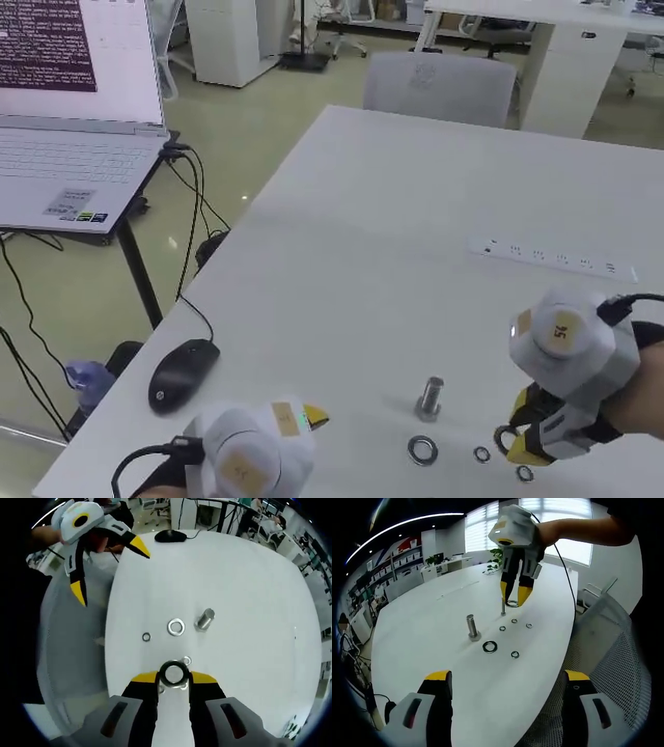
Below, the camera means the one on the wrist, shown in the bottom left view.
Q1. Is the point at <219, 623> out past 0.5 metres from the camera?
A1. no

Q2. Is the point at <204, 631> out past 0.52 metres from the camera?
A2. no

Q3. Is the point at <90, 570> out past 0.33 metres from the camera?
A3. no

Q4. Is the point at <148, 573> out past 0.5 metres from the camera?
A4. no

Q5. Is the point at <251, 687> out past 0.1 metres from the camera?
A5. yes

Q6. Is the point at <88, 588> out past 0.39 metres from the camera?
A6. no

